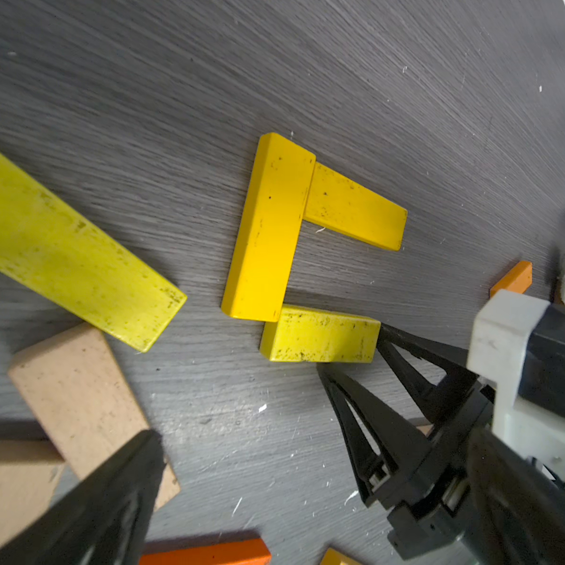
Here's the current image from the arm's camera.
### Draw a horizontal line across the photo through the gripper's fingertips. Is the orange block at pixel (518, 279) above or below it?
above

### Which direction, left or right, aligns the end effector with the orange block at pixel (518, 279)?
right

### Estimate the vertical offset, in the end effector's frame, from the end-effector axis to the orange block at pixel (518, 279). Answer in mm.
down: 94 millimeters

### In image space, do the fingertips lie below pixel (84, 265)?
yes

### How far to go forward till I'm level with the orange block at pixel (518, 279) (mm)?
274 millimeters

